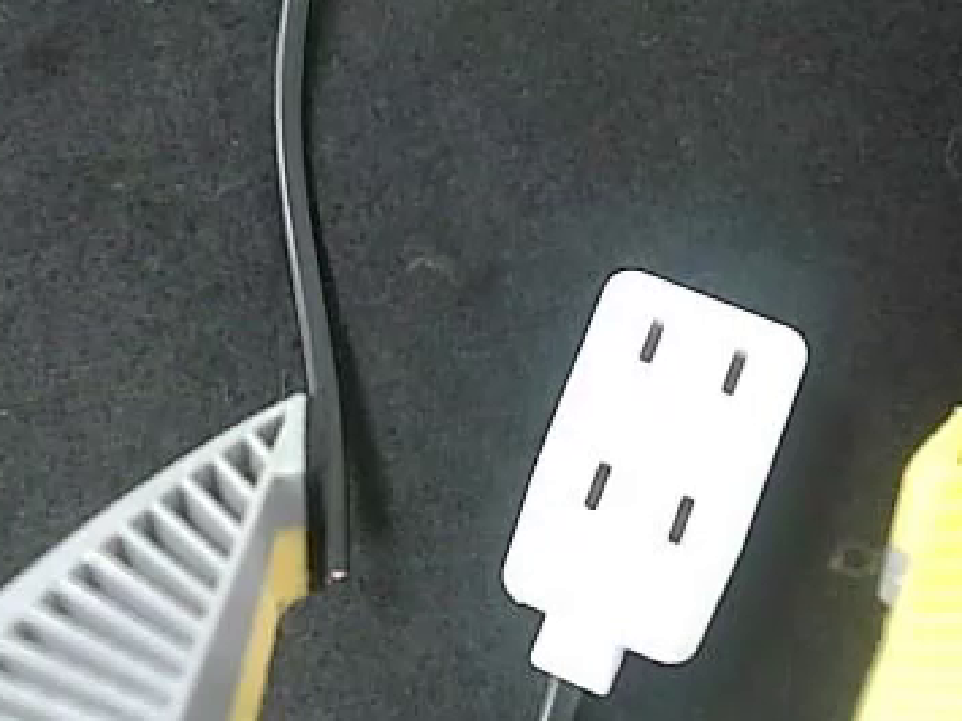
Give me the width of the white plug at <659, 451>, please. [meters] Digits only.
0.028
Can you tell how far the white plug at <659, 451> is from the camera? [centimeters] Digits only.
16.6
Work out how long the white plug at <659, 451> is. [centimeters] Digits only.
5.5
